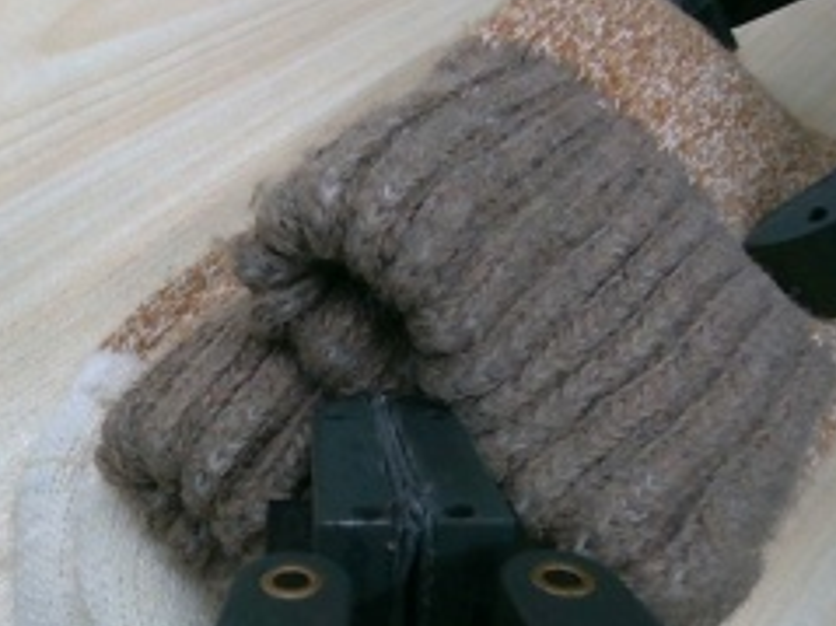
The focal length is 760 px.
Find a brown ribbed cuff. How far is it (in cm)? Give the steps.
Position in the image: (554, 285)
Opposite edges: (252, 225), (756, 572)
Size in the image = sqrt((756 - 252)**2 + (572 - 225)**2) = 612 px
Physical size ~ 8.3 cm
Depth = focal length * physical size / size in the image = 760 * 8.3 / 612 = 10.3 cm
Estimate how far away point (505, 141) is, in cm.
11.7
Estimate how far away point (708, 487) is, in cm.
10.3
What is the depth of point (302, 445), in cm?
9.9
